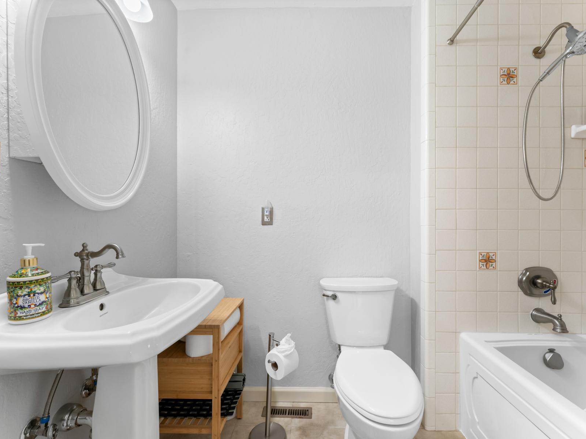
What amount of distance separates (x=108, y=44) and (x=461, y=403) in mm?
2115

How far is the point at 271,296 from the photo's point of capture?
1800 millimetres

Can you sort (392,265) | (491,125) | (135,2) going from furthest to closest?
(392,265), (491,125), (135,2)

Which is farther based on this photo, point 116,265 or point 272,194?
point 272,194

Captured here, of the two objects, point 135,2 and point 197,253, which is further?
point 197,253

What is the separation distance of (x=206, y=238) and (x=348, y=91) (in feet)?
3.73

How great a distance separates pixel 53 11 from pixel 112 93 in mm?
293

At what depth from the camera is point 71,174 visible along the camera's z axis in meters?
0.94

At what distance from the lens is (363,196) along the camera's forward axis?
177 cm

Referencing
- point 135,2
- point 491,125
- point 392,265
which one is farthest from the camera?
point 392,265

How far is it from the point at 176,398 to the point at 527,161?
184 centimetres

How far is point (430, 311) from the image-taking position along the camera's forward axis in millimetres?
1519

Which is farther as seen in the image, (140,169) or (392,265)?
(392,265)

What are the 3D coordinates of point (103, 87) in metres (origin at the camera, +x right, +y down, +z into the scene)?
(-0.66, -0.46, 1.14)

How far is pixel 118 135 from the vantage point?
122 cm

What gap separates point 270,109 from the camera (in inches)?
70.2

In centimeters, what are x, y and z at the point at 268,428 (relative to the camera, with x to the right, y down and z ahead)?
(-11, 96, 148)

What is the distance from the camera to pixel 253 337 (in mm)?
1807

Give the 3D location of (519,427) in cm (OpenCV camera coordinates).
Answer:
(79, 72, 108)

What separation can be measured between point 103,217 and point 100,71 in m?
0.51

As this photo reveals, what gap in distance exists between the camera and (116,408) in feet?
2.54

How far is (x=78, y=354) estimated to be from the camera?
0.63 metres

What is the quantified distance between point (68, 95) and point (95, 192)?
298 millimetres
